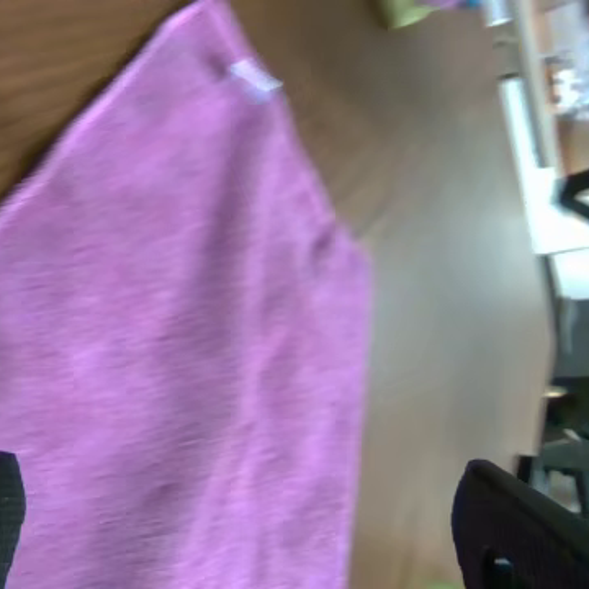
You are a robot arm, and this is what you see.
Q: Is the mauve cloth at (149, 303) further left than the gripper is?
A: yes
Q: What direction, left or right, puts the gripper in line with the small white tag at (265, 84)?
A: Should be right.
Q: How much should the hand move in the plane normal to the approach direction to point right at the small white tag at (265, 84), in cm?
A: Shift 1.5 centimeters right and 5.1 centimeters up.
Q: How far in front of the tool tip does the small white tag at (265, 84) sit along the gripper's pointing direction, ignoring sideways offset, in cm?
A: 20.6 centimeters along the approach axis.
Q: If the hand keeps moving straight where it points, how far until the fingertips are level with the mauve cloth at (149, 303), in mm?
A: 107 millimeters in the pointing direction.
